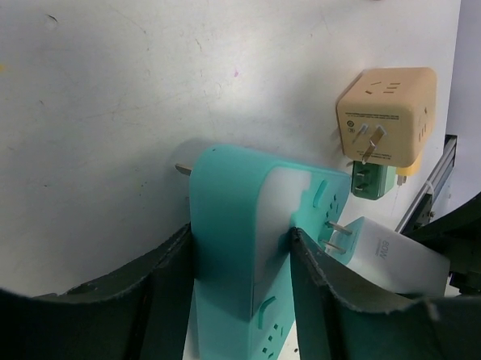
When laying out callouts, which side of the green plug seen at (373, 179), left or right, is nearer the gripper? Left.
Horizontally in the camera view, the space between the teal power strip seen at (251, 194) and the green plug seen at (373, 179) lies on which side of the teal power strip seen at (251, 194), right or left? Right.
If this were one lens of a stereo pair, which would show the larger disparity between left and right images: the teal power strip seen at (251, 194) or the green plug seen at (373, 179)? The teal power strip.
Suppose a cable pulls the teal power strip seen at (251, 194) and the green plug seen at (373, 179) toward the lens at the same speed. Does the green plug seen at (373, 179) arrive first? No.
